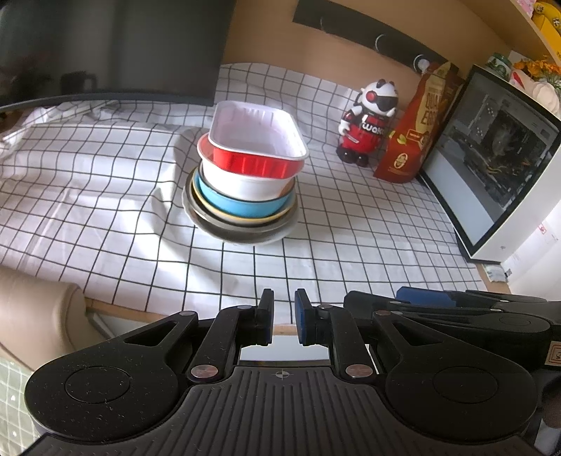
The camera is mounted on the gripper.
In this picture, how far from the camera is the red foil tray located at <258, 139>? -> 0.376 meters
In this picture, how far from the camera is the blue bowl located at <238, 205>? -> 0.332 meters
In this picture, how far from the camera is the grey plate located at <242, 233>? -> 0.344 meters
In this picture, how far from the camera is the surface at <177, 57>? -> 0.409 meters
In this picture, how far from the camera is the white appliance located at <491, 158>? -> 0.464 meters
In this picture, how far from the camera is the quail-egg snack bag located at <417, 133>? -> 0.540 meters
